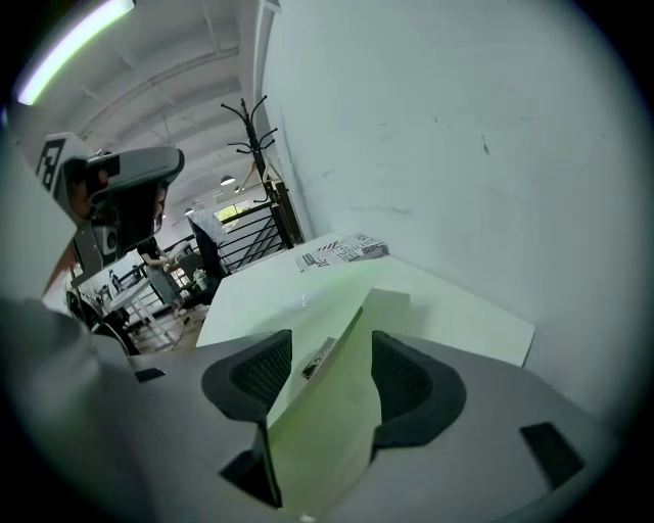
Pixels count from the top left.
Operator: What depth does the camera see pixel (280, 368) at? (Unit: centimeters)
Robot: approx. 7.9 centimeters
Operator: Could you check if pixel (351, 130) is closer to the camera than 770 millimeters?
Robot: yes
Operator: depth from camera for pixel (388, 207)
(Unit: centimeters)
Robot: approx. 38.5 centimeters
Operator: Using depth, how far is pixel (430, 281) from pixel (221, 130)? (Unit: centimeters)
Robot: approx. 561.8 centimeters
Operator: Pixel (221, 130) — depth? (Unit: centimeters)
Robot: approx. 314.4 centimeters
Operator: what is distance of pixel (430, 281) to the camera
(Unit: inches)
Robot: approx. 12.0 inches
